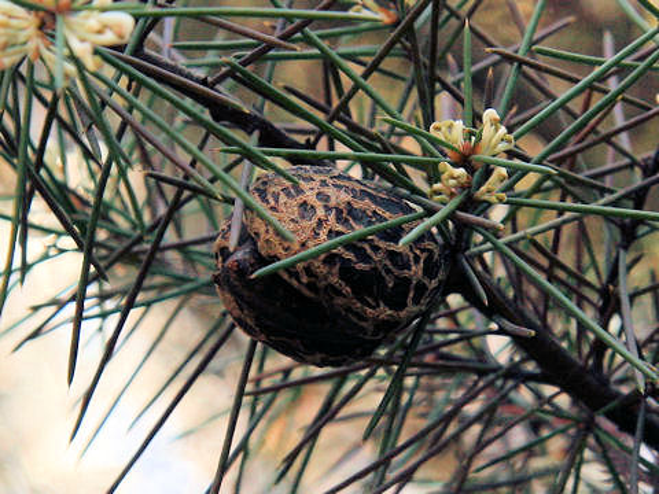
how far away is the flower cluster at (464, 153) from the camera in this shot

roughly 132 millimeters

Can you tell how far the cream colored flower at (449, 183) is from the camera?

roughly 132 millimeters

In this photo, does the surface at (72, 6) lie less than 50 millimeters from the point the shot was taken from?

no

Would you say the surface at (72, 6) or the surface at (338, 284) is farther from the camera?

the surface at (338, 284)

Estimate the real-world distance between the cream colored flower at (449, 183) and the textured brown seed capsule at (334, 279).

roughly 18 millimeters

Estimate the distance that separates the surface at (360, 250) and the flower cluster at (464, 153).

roughly 18 millimeters

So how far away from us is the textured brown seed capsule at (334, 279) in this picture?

roughly 138 millimeters

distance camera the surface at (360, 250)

roughly 139 millimeters

